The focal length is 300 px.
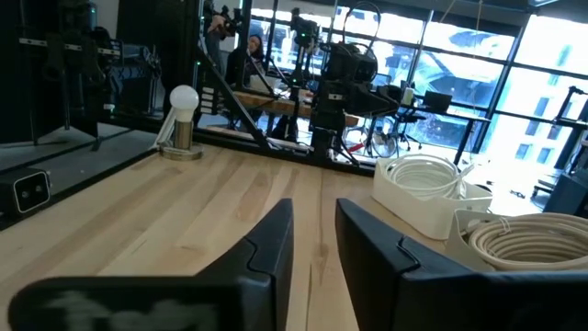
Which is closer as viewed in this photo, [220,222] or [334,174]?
[220,222]

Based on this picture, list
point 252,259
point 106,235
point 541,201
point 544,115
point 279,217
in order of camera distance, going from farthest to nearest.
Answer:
point 544,115 → point 541,201 → point 106,235 → point 279,217 → point 252,259

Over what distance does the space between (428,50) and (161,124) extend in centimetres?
351.2

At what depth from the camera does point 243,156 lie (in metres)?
0.753

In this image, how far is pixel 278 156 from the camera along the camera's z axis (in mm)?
785

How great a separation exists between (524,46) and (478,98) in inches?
27.88

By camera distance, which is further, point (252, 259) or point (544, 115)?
point (544, 115)

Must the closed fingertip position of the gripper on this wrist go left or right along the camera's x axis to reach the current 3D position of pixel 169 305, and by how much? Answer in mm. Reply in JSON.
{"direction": "left", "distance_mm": 25}

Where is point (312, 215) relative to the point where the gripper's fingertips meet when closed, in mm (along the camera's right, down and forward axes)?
(24, 72, 410)

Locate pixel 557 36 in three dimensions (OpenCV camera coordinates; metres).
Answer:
(2.913, -1.397, 3.276)

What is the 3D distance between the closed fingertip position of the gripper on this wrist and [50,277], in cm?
32.6

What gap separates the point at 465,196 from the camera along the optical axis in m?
0.546

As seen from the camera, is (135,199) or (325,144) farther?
(325,144)

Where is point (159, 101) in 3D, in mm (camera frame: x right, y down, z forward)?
(-371, -172, 830)

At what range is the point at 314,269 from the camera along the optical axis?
0.380m

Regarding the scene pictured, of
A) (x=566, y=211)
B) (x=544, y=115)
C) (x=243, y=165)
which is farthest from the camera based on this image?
(x=544, y=115)

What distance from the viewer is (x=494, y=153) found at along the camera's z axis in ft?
11.805

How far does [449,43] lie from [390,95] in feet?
11.433

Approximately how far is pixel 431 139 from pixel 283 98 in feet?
8.182

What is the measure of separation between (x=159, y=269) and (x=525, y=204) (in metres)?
3.361

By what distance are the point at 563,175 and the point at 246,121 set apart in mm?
2988

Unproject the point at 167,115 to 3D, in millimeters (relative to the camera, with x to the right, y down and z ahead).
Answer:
(-309, -118, 738)

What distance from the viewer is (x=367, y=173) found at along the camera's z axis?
774 mm

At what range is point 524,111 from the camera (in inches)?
136.87

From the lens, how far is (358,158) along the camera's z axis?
0.847 metres

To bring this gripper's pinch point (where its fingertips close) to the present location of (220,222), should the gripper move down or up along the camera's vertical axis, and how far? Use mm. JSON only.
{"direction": "down", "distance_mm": 69}

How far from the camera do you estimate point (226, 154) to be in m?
0.744
